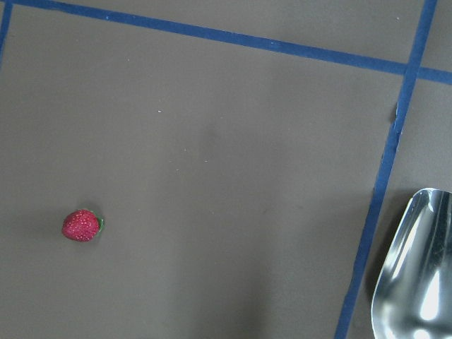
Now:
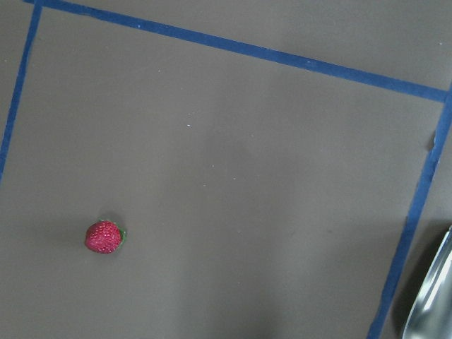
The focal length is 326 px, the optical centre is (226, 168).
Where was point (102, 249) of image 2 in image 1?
[80, 237]
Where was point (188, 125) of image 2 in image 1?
[159, 111]
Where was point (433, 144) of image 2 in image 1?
[395, 116]
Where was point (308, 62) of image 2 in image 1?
[271, 43]
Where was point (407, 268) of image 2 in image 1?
[377, 238]
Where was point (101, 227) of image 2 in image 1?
[78, 216]
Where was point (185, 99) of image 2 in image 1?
[155, 86]
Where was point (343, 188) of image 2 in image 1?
[311, 164]
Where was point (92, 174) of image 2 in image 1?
[69, 164]
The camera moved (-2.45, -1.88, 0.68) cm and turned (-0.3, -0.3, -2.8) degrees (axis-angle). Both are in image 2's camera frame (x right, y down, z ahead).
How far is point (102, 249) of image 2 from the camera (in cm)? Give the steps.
Match in image 1: (80, 237)
Lens distortion: small
Corrected for the turn = (80, 237) rotated by (0.3, 0.3, 2.8) degrees = (79, 228)
Parallax in x = 79 - 102 = -23 px
Pixels from centre = 79 - 226 = -147 px
Depth = (focal length * move right - pixels from centre * move ahead) / parallax = (326 * (-2.45) - (-147) * 0.68) / (-23) = (-798.7 - (-99.96)) / (-23) = -698.74 / (-23) = 30.4 cm
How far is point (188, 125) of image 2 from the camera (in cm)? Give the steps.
Match in image 1: (159, 111)
Lens distortion: small
Corrected for the turn = (159, 111) rotated by (0.3, 0.3, 2.8) degrees = (164, 106)
Parallax in x = 164 - 188 = -24 px
Pixels from centre = 164 - 226 = -62 px
Depth = (focal length * move right - pixels from centre * move ahead) / parallax = (326 * (-2.45) - (-62) * 0.68) / (-24) = (-798.7 - (-42.16)) / (-24) = -756.54 / (-24) = 31.5 cm
